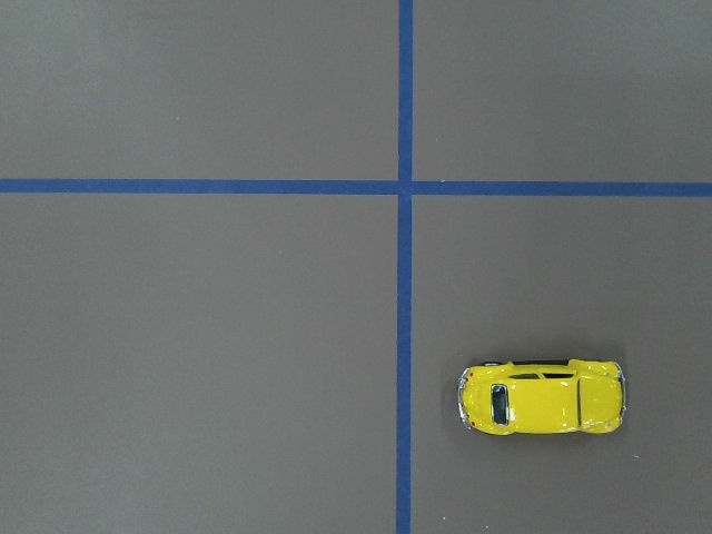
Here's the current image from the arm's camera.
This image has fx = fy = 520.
Work out how far pixel <374, 419> is from the camera's viewpoint. (in centimetres) Answer: 36.5 centimeters
How far back from the lens is pixel <184, 193> (centimetres)? Answer: 36.7 centimeters
is pixel <120, 517> further away than 78 centimeters from cam
Answer yes or no. Answer: no
What's the camera depth reading for pixel <38, 292> (centimetres)? Answer: 36.8 centimeters
Please tell me the depth of pixel <286, 97> as seen from the camera. (in centimetres) Answer: 36.7 centimeters
Depth to pixel <47, 254>, please. (in centimetres) Answer: 36.8 centimeters
Please tell me the depth of pixel <211, 70> as seen from the camera. (in centimetres) Answer: 36.7 centimeters
